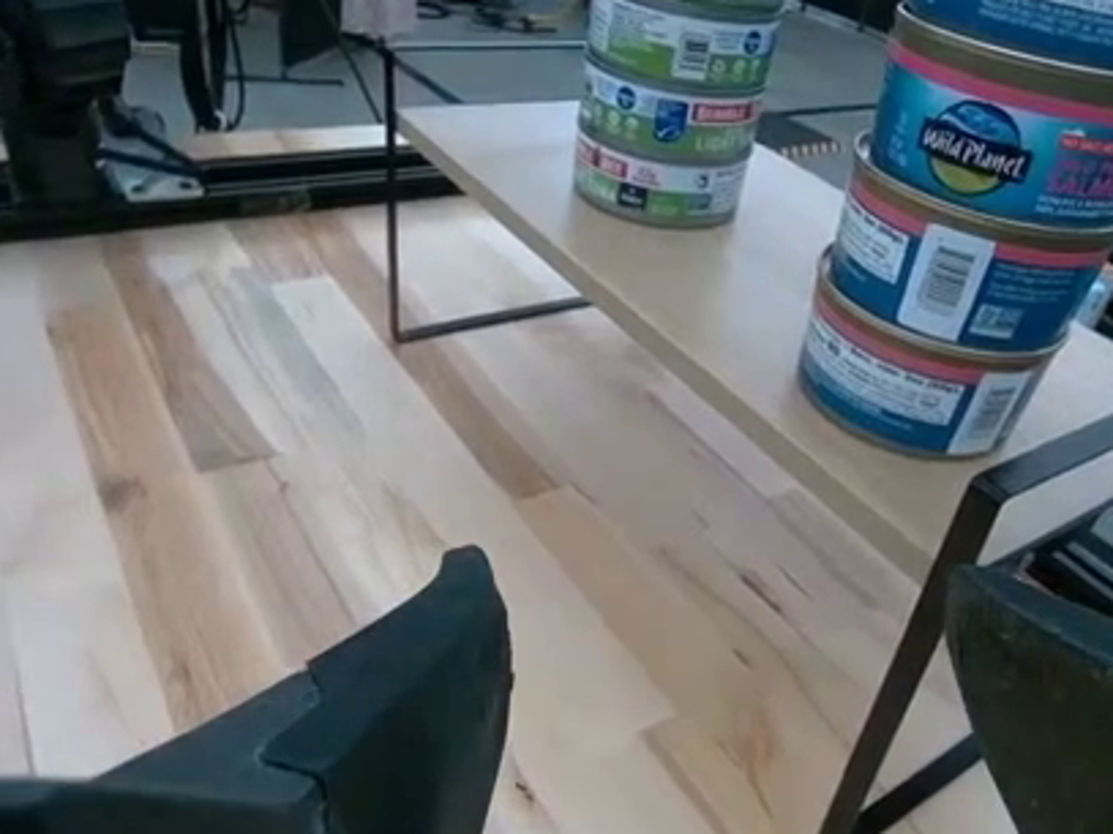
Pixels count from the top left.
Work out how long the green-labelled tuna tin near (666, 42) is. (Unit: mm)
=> Looks like 79 mm.
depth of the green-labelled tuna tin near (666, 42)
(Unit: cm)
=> Somewhere near 36.5 cm.
